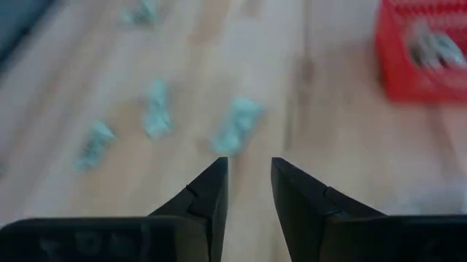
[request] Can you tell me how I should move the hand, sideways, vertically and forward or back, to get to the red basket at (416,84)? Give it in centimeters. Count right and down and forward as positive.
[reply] (13.0, -2.5, 8.6)
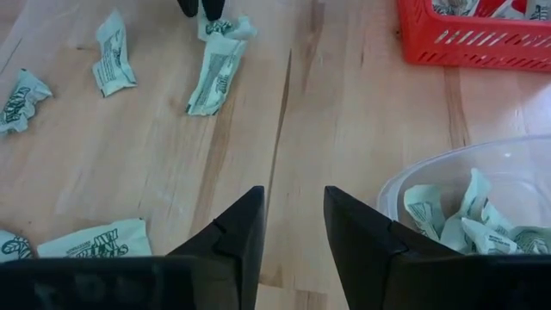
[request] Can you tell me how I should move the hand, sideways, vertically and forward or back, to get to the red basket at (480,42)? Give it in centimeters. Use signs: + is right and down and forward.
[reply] (12.4, -5.9, 9.9)
